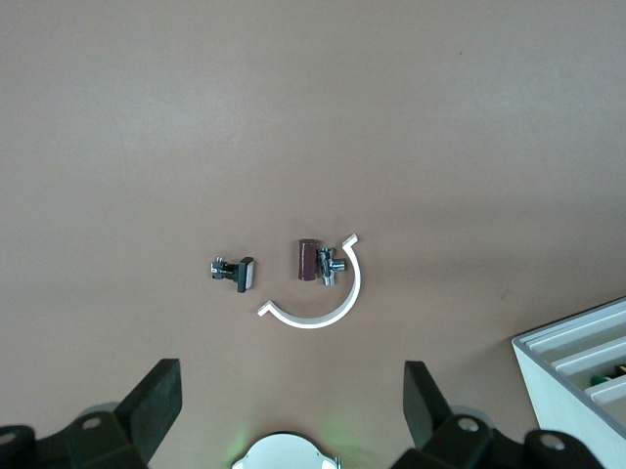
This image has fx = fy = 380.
Question: Would a 930mm advance of the TCP along its approach vector fall short of the brown cylinder?
Answer: no

